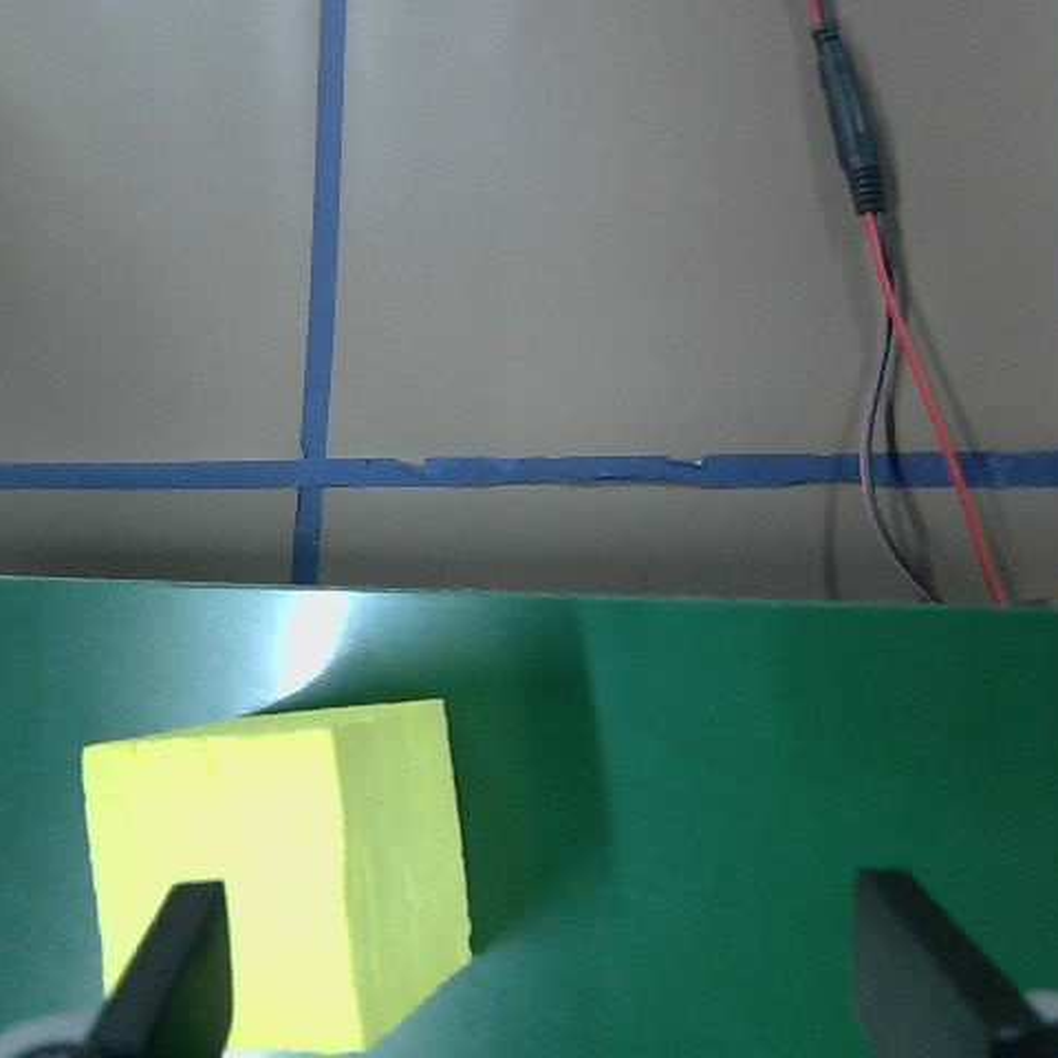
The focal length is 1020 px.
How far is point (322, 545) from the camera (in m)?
0.349
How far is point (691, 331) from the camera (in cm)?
31.3
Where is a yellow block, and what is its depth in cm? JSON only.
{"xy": [278, 873], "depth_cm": 20.4}
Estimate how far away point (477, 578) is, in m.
0.329
